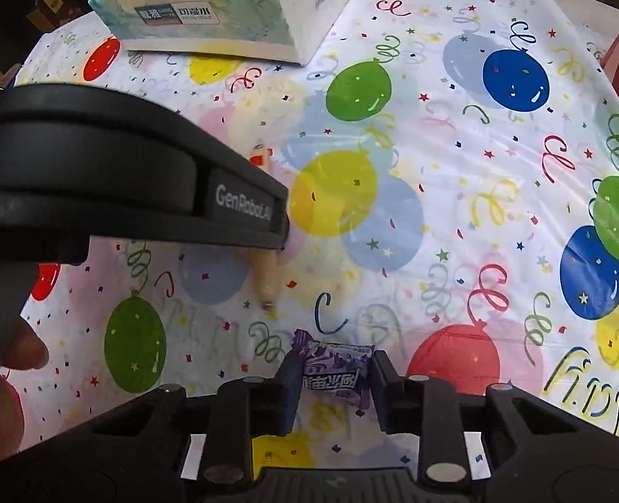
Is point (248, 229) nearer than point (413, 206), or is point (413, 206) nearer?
point (248, 229)

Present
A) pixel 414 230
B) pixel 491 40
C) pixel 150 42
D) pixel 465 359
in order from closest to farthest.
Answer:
1. pixel 465 359
2. pixel 414 230
3. pixel 491 40
4. pixel 150 42

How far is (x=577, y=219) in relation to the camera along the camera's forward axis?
16.0cm

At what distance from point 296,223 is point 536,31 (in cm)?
20.4

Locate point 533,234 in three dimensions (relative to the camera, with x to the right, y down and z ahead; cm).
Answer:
(11.0, -0.9, 16.3)

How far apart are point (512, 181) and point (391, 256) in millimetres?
75

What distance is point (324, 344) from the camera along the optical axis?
0.553 ft

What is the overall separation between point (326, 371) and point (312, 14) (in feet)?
0.640

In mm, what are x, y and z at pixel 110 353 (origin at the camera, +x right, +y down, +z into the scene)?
(-116, 57, 193)

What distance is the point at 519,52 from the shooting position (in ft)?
0.626

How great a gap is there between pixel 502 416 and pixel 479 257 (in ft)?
0.359

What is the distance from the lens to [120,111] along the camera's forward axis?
0.152 feet

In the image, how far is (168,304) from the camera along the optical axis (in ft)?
0.632

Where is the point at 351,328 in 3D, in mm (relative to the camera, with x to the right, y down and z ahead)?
(19, 35, 171)

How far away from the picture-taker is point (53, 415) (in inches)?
7.49

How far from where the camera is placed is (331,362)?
162 mm

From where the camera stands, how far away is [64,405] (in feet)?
0.625

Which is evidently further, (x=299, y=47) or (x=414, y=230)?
(x=299, y=47)

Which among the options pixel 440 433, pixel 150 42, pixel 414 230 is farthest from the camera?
pixel 150 42

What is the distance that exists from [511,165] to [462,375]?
0.359ft

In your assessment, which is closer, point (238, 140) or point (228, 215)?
point (228, 215)

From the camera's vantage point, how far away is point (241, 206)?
3.13 inches

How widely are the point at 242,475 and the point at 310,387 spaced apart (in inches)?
4.46
